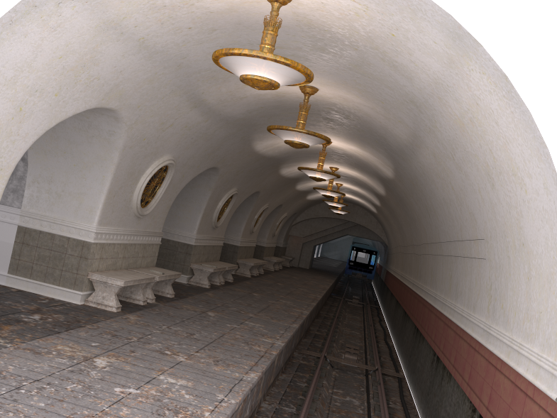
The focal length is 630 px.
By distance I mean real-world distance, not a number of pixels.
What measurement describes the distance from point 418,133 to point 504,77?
13.2ft

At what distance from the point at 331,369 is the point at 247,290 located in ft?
11.7

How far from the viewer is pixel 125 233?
35.4 ft

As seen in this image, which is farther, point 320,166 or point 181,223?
point 181,223

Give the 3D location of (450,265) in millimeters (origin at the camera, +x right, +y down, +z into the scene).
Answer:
(2899, 951, 10796)

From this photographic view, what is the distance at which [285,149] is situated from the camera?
1577 centimetres

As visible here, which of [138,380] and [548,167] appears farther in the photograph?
[138,380]

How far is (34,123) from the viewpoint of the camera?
685cm

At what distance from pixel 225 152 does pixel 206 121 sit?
8.69 ft

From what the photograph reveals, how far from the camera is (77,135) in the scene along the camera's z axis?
30.2ft

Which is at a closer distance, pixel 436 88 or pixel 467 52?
pixel 467 52

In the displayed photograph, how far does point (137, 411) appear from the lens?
5258mm

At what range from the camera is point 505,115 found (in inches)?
204

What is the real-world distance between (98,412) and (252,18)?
14.4 feet

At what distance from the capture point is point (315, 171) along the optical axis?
1417cm

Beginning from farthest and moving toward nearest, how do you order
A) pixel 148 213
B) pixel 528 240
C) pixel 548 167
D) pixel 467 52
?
pixel 148 213 → pixel 528 240 → pixel 467 52 → pixel 548 167

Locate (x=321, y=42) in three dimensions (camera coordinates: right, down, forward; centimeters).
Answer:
(49, -193, 740)

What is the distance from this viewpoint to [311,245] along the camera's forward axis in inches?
1423

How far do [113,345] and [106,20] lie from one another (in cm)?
371

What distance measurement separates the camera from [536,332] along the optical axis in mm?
5420

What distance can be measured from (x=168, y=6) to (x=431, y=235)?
833cm

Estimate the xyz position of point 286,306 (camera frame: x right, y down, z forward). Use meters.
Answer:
(0.19, 2.37, 15.20)

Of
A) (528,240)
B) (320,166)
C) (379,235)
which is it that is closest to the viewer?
(528,240)
